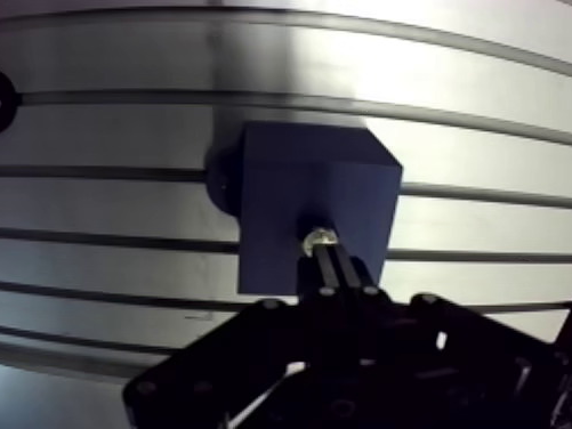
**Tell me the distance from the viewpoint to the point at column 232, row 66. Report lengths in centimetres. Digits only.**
23.9

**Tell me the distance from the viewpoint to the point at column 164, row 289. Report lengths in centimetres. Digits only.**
30.3

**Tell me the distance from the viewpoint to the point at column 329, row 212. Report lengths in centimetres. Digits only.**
20.6

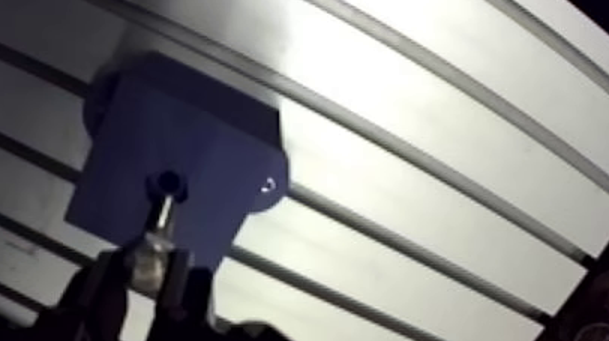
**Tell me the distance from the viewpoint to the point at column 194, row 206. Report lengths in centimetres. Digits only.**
24.5

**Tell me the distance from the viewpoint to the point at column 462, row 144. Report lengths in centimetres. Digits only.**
31.6

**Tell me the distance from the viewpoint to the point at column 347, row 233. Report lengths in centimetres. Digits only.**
33.2

